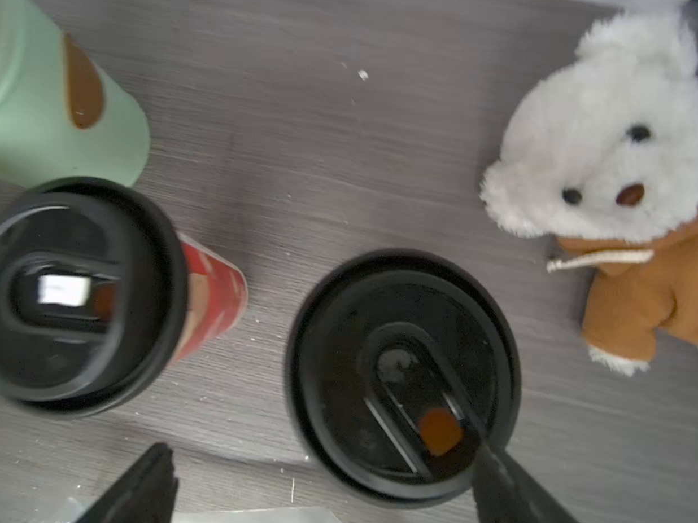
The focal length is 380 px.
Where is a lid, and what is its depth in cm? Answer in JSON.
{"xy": [402, 350], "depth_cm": 13.2}
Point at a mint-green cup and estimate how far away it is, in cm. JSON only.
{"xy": [18, 120], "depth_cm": 21.4}
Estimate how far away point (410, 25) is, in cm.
34.8
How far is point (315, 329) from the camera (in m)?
0.134
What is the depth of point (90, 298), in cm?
13.8
